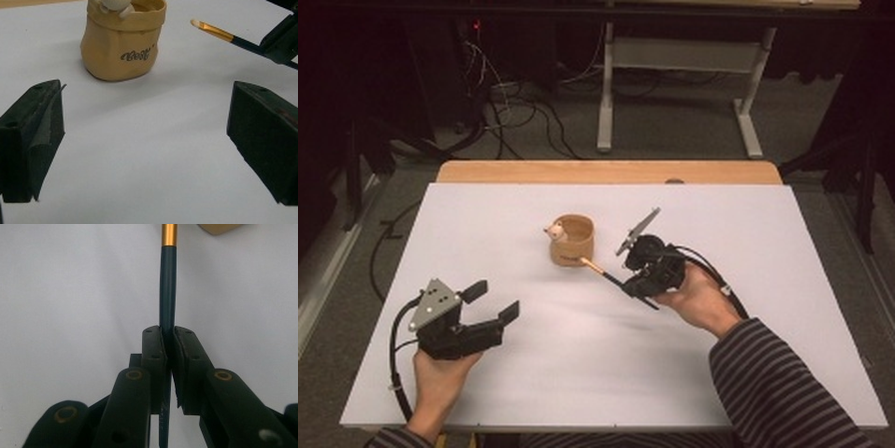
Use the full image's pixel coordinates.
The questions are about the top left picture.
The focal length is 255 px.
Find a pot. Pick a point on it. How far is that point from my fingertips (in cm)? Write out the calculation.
Where the fingertips would meet: at (144, 100), depth ~ 11.2 cm
Pot: at (123, 44), depth ~ 24.2 cm
Ahead = object depth - fingertip depth = 24.2 - 11.2 = 13.0 cm
Right of the fingertips ~ -0.7 cm
Down from the fingertips ~ -4.5 cm
Distance = sqrt(ahead**2 + right**2 + down**2) = sqrt(13.0**2 + (-0.7)**2 + (-4.5)**2) = 13.8 cm
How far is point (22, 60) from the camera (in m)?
0.28
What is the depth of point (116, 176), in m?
0.18
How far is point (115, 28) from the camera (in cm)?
23.1
